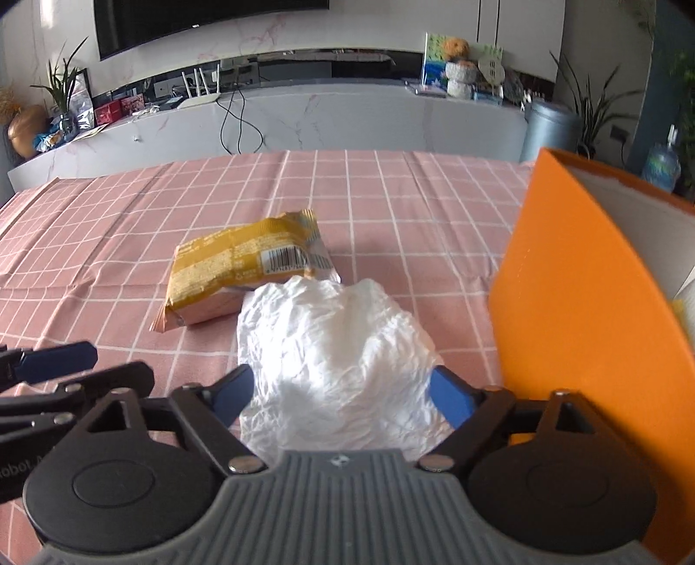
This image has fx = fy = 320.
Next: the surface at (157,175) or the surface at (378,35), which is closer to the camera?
surface at (157,175)
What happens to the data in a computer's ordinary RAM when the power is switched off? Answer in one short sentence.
The data in RAM is lost when the power goes off.
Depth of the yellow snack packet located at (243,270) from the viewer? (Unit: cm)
18.6
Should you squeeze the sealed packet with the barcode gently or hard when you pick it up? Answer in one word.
Gently
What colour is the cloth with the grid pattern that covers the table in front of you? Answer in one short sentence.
The cloth is pink with white lines.
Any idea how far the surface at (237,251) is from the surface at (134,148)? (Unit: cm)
158.5
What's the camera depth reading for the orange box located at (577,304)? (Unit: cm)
10.1
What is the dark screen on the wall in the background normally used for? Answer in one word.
Viewing
